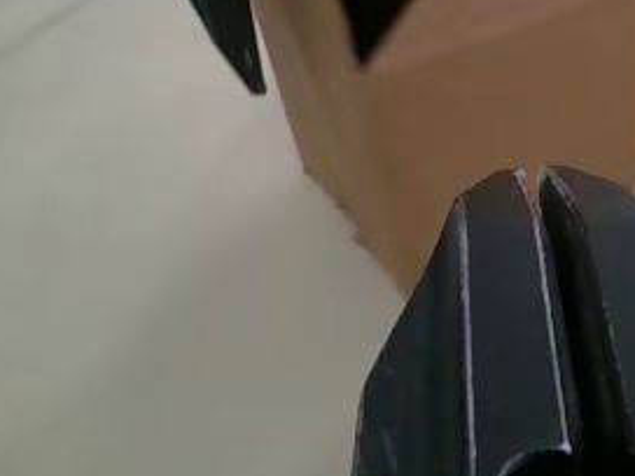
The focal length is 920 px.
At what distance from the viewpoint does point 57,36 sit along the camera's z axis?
1.232 ft

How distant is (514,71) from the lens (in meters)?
0.177

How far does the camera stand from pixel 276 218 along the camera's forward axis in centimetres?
27.5

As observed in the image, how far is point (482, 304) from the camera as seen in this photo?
69mm

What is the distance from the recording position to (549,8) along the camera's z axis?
17.4cm

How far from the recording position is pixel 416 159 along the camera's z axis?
179 millimetres

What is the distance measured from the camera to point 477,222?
7.8cm
